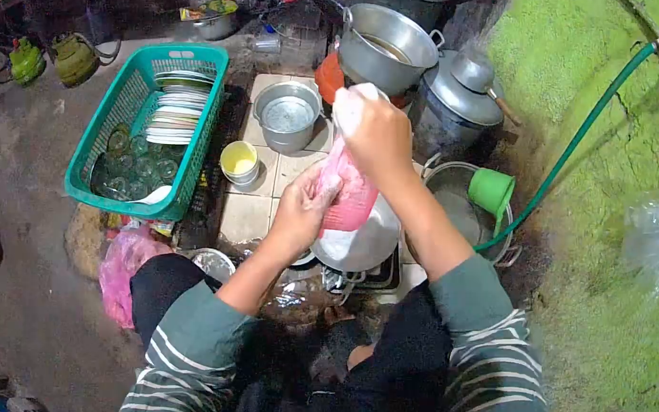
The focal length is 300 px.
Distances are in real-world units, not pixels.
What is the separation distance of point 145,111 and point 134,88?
0.113 metres

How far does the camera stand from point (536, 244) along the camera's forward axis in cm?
72.5

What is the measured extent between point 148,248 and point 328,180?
2.270ft

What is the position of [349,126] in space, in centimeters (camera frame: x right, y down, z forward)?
(2.4, -9.2, 33.2)

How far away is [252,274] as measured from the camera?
12.84 inches

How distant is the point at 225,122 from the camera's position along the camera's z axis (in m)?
0.979

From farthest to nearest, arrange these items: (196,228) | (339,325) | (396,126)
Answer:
(196,228), (339,325), (396,126)

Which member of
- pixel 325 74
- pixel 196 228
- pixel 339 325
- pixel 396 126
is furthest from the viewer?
pixel 325 74

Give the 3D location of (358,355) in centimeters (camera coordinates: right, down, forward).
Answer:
(7.5, 38.2, 67.7)

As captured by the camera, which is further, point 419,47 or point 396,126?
point 419,47

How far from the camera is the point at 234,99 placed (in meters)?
1.056

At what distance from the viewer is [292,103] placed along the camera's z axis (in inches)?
39.32

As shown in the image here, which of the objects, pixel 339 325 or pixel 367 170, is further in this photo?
pixel 339 325

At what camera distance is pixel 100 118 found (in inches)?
28.00

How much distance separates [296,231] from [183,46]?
0.902 metres

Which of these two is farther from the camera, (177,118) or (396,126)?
(177,118)

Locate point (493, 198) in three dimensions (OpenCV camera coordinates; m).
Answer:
(0.512, -0.013, 0.819)

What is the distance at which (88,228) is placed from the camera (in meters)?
0.755

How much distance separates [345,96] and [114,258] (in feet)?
2.659

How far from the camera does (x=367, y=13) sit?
781 mm

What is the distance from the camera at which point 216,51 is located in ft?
2.708

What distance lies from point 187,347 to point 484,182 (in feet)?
2.863

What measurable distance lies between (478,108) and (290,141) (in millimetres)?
663
